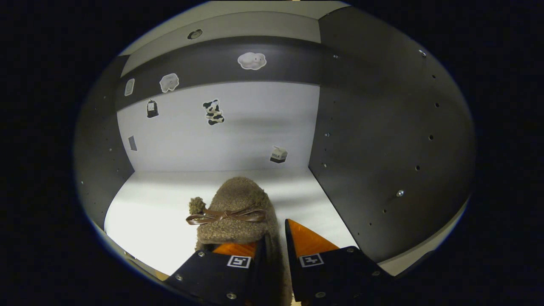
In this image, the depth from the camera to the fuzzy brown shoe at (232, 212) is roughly 10.8 cm.
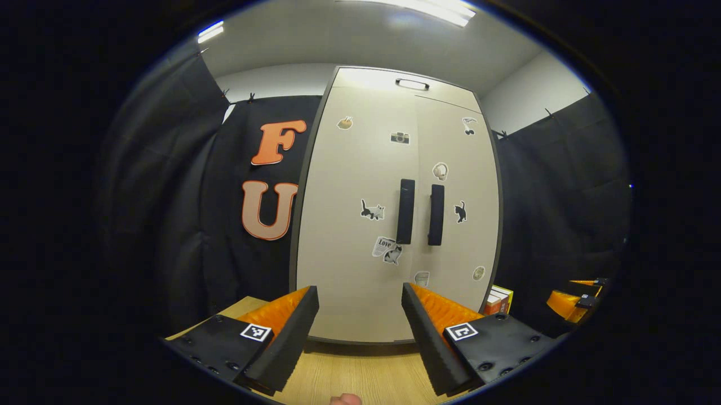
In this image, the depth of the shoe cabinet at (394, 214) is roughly 39.3 cm.
